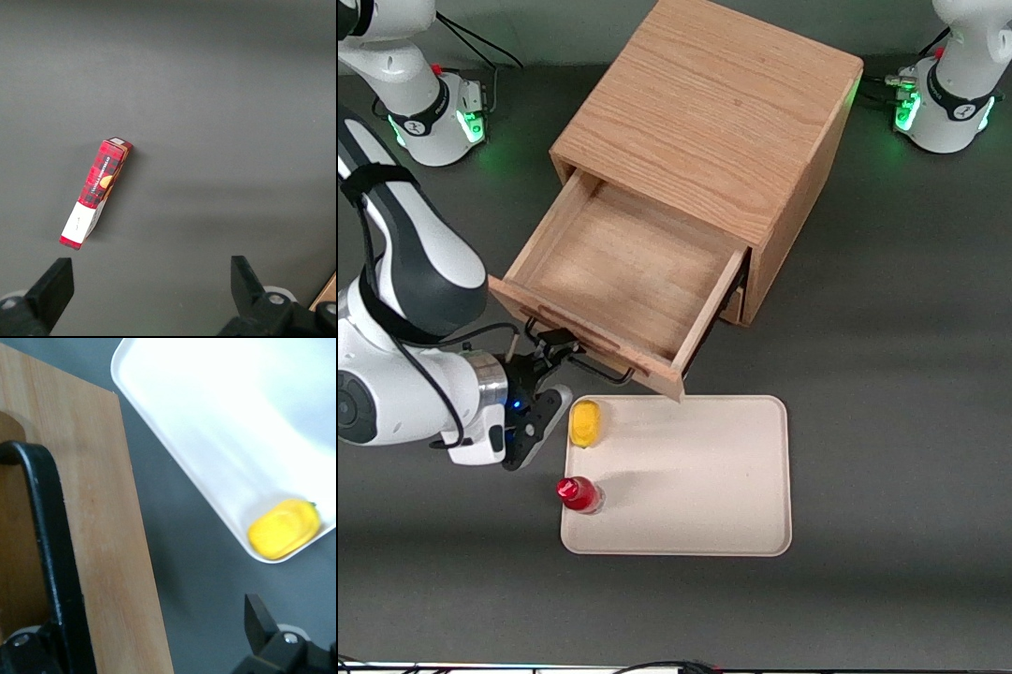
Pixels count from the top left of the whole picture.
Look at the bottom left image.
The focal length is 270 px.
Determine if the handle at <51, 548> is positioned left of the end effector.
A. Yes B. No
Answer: A.
